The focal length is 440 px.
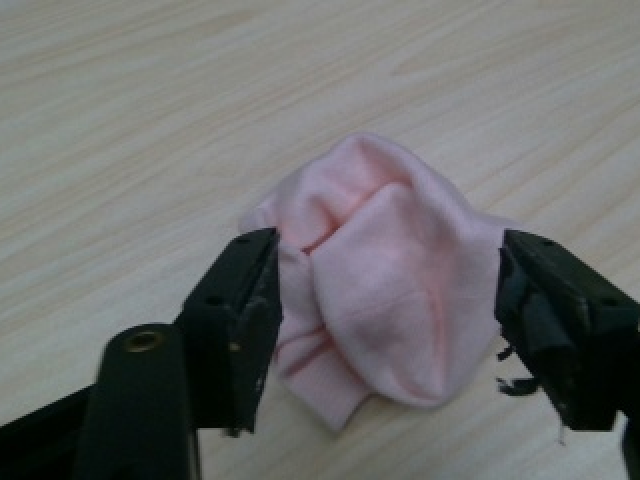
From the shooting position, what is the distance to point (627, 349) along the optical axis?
0.209 ft

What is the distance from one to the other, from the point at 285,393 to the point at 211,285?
0.07 meters

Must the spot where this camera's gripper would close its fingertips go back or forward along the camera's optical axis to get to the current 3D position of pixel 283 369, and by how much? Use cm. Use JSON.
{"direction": "forward", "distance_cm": 2.2}

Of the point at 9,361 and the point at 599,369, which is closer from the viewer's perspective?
the point at 599,369

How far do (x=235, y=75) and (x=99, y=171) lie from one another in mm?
63

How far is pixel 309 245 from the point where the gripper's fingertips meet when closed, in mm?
27

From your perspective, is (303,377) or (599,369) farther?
(303,377)

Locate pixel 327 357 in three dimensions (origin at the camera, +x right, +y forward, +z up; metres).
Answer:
(0.002, 0.134, -0.036)

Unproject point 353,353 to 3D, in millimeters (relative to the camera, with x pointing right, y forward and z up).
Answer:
(9, 118, -31)

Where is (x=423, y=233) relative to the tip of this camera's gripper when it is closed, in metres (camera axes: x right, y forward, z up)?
(0.009, 0.002, 0.009)

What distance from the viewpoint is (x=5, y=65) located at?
0.18 m

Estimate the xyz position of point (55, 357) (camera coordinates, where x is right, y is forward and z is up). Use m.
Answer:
(-0.085, 0.146, -0.038)

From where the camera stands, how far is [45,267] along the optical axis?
0.16 m

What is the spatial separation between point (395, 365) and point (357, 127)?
0.09 metres

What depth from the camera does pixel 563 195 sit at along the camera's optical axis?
0.493 feet

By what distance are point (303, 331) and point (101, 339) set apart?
0.07 meters

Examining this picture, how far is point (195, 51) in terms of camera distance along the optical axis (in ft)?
0.59

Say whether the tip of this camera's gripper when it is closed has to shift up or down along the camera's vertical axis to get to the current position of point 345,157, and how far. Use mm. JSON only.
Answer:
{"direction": "up", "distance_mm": 32}

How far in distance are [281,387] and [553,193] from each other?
0.12 metres

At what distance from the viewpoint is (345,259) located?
11.3cm

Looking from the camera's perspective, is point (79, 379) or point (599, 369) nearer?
point (599, 369)

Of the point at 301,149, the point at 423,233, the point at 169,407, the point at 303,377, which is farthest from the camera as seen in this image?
the point at 301,149

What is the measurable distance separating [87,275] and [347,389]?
9.6 cm

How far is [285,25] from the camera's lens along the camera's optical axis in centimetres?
18.2

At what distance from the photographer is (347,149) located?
0.13 m

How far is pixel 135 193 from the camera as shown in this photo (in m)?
0.16

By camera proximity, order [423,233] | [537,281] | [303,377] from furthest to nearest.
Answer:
1. [303,377]
2. [423,233]
3. [537,281]
